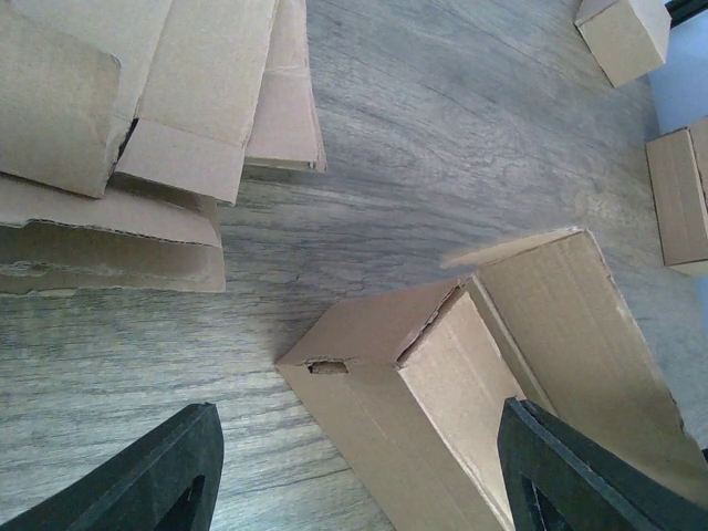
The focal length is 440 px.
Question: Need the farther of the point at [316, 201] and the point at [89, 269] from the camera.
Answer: The point at [316, 201].

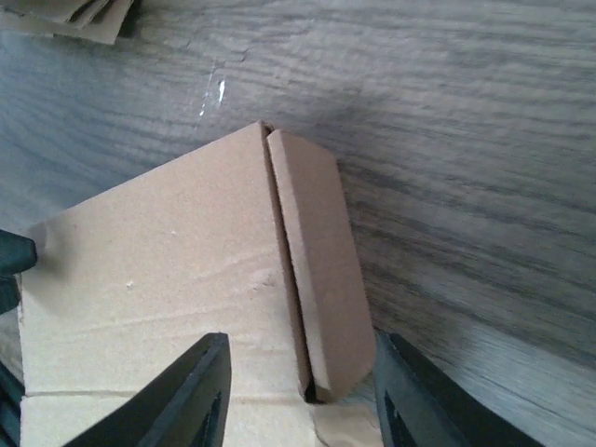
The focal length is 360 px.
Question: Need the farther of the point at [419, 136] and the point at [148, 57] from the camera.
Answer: The point at [148, 57].

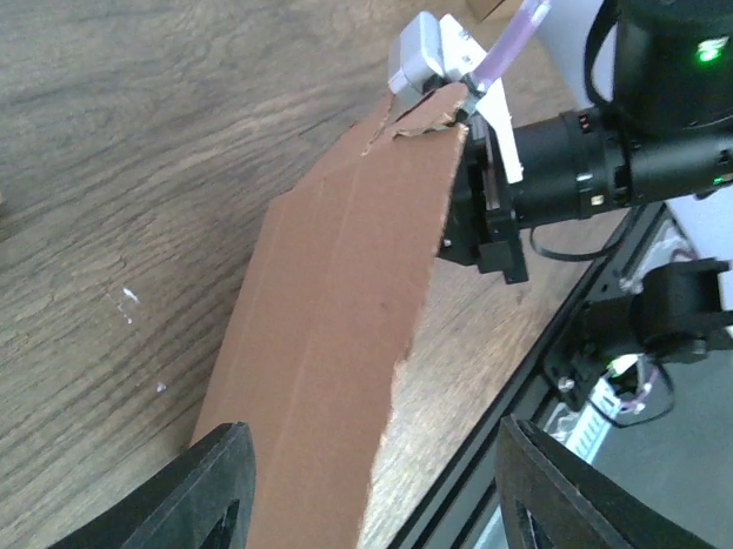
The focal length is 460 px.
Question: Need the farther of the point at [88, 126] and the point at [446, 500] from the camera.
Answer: The point at [446, 500].

